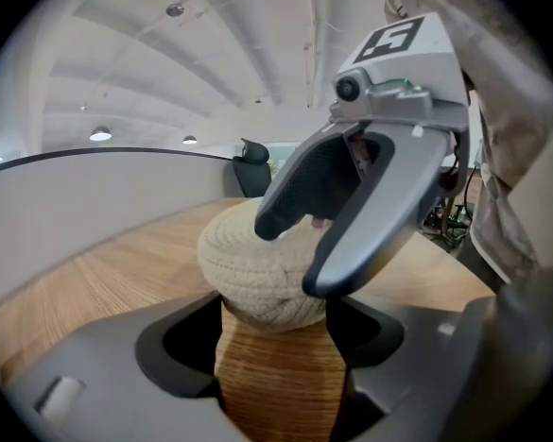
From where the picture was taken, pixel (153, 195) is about 0.42 m away.
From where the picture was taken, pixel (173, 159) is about 0.49 m away.
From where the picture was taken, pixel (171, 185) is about 0.50 m away.
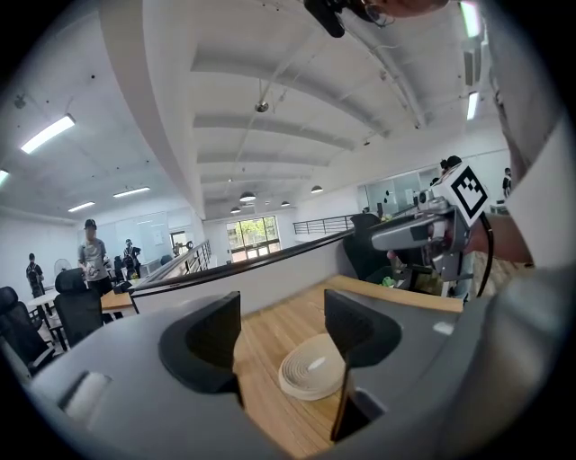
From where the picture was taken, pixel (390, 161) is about 4.01 m away.
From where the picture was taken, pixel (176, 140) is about 1.20 m away.
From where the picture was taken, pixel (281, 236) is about 6.26 m away.
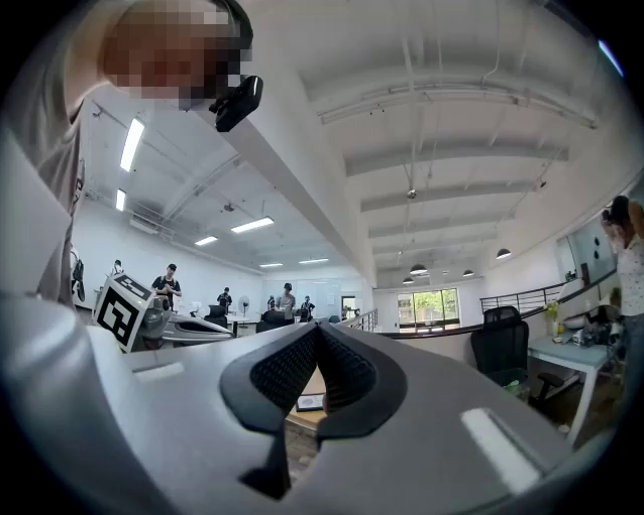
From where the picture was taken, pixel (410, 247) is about 5.57 m away.
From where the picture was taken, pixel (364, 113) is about 1.45 m away.
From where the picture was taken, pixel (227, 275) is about 5.93 m away.
